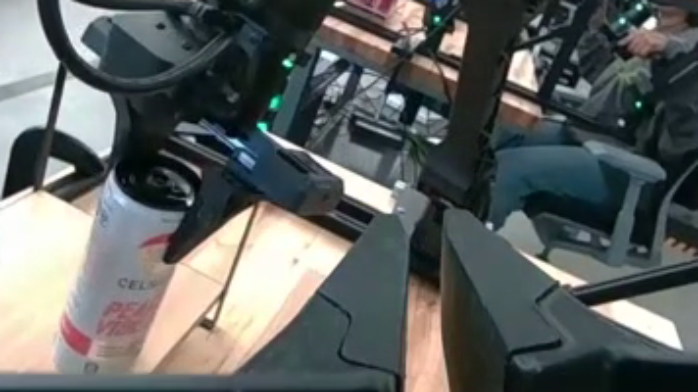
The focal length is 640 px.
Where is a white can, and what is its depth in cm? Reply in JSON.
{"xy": [144, 200], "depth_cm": 36.5}
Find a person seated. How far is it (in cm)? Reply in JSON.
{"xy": [546, 163], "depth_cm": 201.0}
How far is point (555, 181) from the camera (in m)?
1.996
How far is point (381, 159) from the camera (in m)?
2.958
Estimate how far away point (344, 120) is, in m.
2.958
